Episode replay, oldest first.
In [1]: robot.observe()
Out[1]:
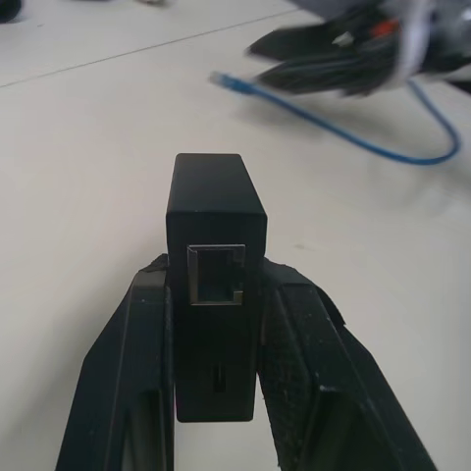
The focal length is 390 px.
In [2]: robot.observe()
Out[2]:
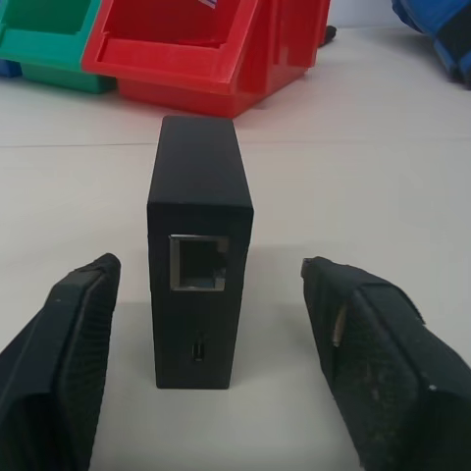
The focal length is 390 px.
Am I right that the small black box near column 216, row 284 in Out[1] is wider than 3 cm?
nope
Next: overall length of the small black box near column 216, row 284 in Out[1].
7.0 cm
